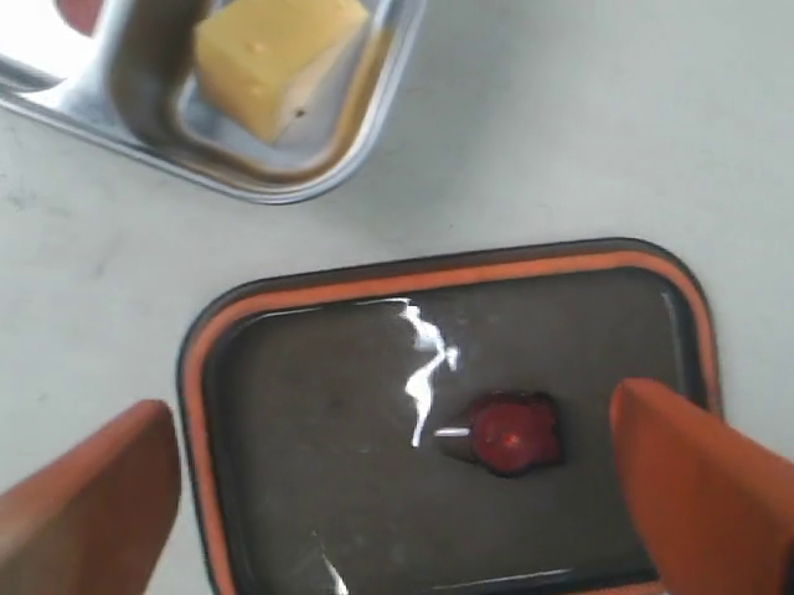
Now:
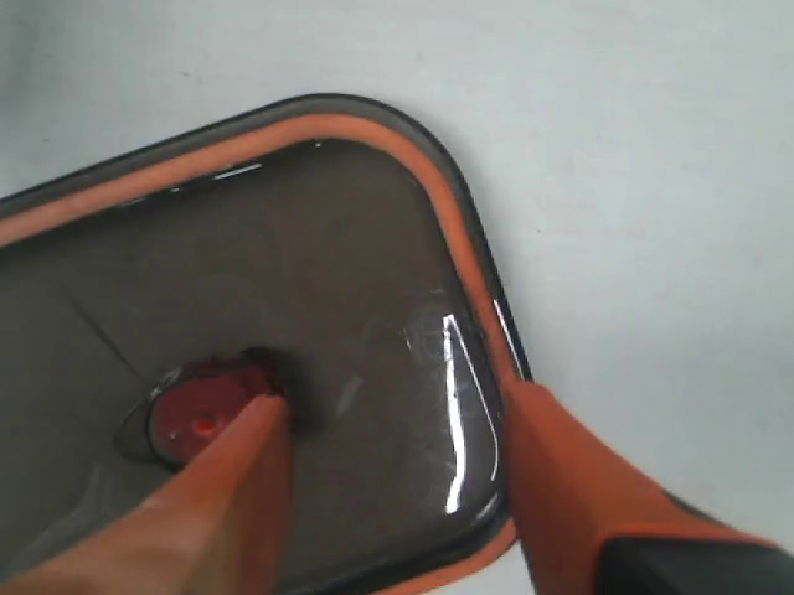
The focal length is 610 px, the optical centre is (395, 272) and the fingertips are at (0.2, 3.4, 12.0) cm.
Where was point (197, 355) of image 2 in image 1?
[502, 390]
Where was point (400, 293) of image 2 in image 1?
[648, 376]
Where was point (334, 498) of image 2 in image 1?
[565, 514]
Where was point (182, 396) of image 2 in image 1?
[499, 413]
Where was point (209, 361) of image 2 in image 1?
[510, 396]
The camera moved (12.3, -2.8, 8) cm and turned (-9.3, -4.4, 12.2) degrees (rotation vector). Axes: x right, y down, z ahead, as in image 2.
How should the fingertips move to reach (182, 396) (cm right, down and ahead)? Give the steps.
Match in image 1: (499, 413)
Lens distortion: small
With the camera's turn undone = (499, 413) rotated by (9.3, 4.4, -12.2) degrees = (562, 284)
Disparity in x = 562 - 182 = 380 px
Pixels from centre = 562 - 395 = 167 px
Depth = (focal length * move right - pixels from centre * move ahead) / disparity = (610 * 12.3 - 167 * 8) / 380 = (7503 - 1336) / 380 = 6167 / 380 = 16.2 cm
Right of the camera = (x - centre x) * depth / focal length = (182 - 395) * 16.2 / 610 = -5.7 cm
Down from the camera = (y - centre y) * depth / focal length = (396 - 272) * 16.2 / 610 = 3.3 cm
Offset = (right, down, depth) - fingertips = (-5.7, 3.3, 16.2) - (0.2, 3.4, 12.0) = (-5.9, -0.1, 4.2) cm
Would the fingertips close on that exact spot? no
